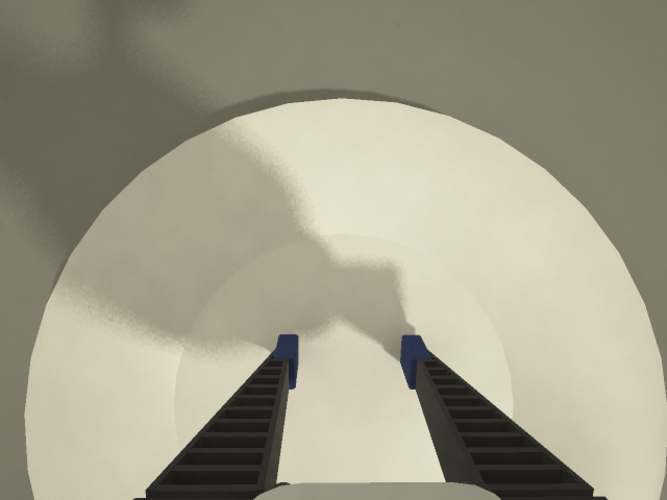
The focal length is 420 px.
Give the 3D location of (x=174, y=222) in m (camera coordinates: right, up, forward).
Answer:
(-0.059, 0.010, 0.154)

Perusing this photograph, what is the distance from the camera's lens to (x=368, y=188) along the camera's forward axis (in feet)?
0.512

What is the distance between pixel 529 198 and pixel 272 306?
10.3 cm

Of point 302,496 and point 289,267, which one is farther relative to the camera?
point 289,267

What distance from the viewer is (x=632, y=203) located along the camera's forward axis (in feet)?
0.540

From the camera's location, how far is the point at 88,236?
5.91 inches

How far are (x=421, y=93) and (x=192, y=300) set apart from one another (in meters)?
0.122

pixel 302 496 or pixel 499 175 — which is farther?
pixel 499 175

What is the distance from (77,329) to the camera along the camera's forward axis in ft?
0.495

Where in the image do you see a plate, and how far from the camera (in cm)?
[350,280], 16.1 cm

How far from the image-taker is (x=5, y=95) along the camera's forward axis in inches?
6.69

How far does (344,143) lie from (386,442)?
11.4cm

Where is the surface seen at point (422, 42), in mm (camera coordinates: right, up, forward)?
(36, 84, 168)

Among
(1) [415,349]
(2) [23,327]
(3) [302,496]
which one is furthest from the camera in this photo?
(2) [23,327]

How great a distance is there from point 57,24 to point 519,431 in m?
0.221

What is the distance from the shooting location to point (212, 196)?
0.154m

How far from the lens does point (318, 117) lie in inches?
5.96

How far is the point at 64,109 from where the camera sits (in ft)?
0.556
